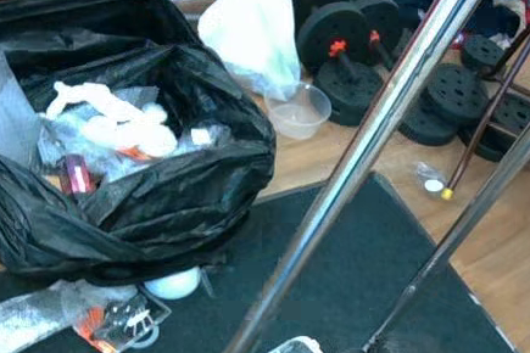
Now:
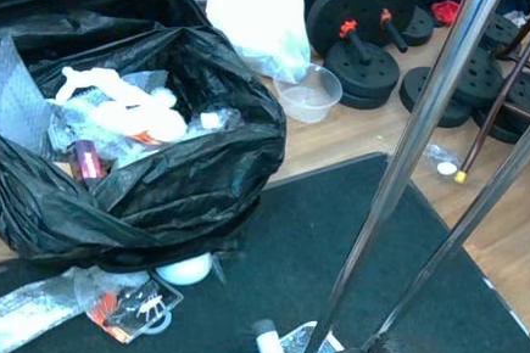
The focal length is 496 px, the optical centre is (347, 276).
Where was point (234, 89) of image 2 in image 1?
[225, 106]
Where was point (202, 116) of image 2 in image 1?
[193, 132]
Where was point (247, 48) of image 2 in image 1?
[238, 65]
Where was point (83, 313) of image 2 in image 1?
[69, 327]
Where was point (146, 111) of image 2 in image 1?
[137, 126]
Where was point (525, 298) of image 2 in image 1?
[510, 314]
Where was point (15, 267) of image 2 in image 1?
[1, 280]
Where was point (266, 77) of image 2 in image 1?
[256, 94]
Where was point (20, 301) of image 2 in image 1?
[5, 314]
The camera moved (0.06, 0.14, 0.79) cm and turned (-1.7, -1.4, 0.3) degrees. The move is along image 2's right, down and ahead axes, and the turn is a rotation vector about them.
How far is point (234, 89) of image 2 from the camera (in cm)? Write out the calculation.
Match in image 1: (225, 106)
Lens distortion: small
Without the rotation = (225, 106) rotated by (1.7, 1.4, -0.3) degrees = (236, 91)
Disparity in x = 236 - 234 = 2 px, too small to triangulate
Estimated depth ≈ 86.4 cm
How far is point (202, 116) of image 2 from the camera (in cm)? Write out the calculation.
Match in image 1: (193, 132)
Lens distortion: small
Without the rotation = (193, 132) rotated by (1.7, 1.4, -0.3) degrees = (204, 118)
Disparity in x = 204 - 202 = 2 px, too small to triangulate
Estimated depth ≈ 84.7 cm
